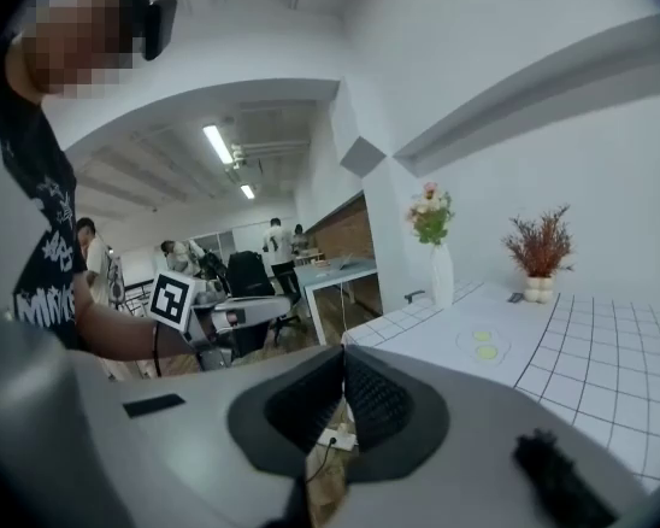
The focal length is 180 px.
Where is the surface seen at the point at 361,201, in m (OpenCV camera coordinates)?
(0.342, -0.676, 1.892)

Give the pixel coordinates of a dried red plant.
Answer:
[540,251]

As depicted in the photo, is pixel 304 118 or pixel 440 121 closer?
pixel 440 121

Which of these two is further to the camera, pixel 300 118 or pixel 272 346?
pixel 300 118

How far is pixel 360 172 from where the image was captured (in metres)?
1.279

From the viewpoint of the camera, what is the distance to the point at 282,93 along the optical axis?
0.999m

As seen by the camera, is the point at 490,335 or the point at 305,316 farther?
the point at 305,316

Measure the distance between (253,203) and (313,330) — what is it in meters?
4.501

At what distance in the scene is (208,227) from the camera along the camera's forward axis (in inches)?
198.10

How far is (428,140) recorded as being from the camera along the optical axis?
0.768 m

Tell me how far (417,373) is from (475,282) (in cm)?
81.1

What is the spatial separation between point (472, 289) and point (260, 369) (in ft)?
2.542

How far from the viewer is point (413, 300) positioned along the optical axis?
975 millimetres

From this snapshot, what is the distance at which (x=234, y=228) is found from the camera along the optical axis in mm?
5187

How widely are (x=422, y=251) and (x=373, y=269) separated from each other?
1.789 feet

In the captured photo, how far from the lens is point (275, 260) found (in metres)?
2.996

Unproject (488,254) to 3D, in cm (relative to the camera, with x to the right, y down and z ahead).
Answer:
(74.2, -3.5, 67.8)

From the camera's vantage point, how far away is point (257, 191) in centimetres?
519.0
